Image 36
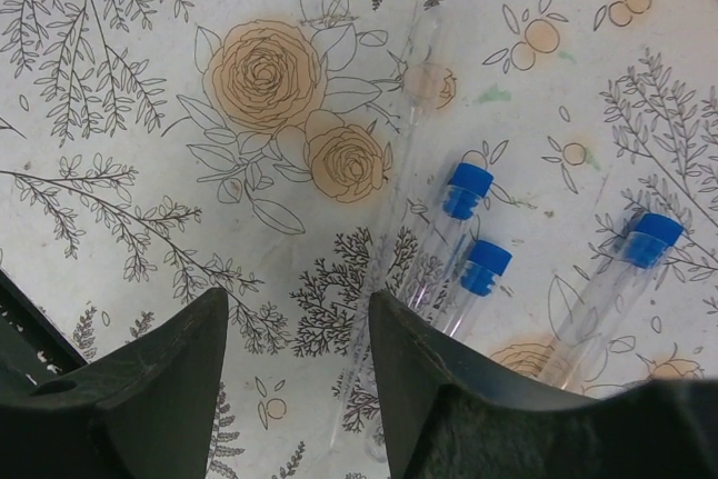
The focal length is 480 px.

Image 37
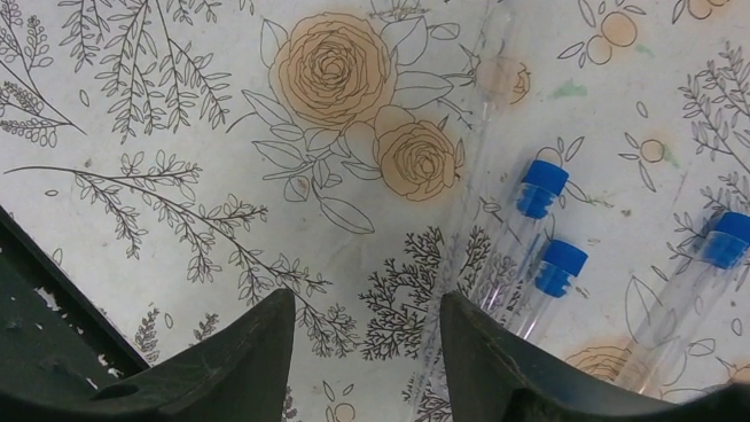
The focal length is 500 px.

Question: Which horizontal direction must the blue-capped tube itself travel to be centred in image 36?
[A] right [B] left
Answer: B

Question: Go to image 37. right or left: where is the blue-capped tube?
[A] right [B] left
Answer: A

